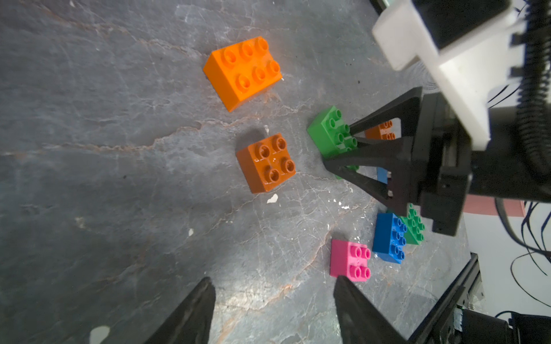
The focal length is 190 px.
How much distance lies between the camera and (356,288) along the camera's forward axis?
81 millimetres

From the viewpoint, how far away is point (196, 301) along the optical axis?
0.075 meters

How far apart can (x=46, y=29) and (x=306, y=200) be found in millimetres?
184

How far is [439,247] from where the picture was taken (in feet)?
1.231

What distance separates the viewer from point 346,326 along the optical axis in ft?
0.261

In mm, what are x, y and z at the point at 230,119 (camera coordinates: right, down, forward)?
(-31, -37, 142)

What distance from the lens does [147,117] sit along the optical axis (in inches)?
4.33

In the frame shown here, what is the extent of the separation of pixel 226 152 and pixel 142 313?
95 millimetres

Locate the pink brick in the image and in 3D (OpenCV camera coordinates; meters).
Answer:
[350, 260], at (0.070, 0.072, 0.173)

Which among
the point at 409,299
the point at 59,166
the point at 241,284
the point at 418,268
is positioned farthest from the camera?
the point at 418,268

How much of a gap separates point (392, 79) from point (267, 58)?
0.985ft

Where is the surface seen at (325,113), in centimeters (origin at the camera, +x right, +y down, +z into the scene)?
(5.1, -5.6, 18.8)

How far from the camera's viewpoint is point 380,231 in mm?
235

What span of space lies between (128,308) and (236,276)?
5.8 cm

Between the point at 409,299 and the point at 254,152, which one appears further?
the point at 409,299

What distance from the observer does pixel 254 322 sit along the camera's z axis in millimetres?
132

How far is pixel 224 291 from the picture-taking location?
12.2 cm
